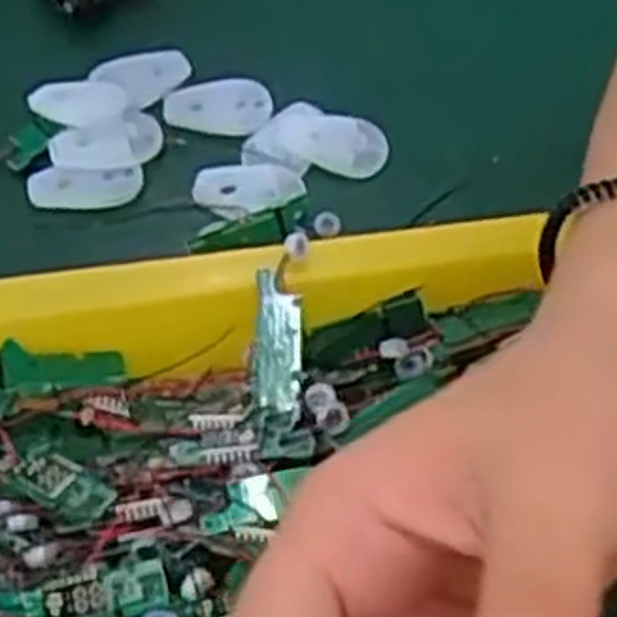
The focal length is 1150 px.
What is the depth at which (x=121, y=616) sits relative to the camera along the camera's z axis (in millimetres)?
270

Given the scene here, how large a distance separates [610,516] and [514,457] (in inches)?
0.78

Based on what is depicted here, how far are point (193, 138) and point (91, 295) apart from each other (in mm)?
92

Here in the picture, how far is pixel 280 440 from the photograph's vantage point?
0.288m

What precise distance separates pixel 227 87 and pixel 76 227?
0.237ft

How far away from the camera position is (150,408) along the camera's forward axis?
0.313 metres

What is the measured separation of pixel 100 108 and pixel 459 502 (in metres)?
0.234

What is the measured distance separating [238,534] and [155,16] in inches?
9.26

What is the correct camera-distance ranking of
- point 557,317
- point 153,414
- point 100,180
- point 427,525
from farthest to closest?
point 100,180 > point 153,414 > point 557,317 > point 427,525

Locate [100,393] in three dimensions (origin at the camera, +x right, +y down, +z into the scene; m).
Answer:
(-0.056, 0.024, 0.316)

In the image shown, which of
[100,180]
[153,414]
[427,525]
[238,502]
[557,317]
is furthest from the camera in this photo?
[100,180]

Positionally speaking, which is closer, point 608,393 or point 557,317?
point 608,393

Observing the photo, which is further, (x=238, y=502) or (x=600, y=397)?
(x=238, y=502)

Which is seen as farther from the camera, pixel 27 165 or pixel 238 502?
pixel 27 165

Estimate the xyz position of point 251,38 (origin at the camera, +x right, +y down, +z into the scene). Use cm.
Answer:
(-2.1, -10.2, 44.9)

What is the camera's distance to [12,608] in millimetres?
277

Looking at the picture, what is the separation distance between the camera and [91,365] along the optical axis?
31.9 centimetres

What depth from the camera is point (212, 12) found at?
442 mm

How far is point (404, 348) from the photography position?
31.3cm

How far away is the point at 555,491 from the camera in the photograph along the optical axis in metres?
0.189

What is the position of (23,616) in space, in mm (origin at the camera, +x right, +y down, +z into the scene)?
(-68, 74, 274)

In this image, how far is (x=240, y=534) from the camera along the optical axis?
0.897ft
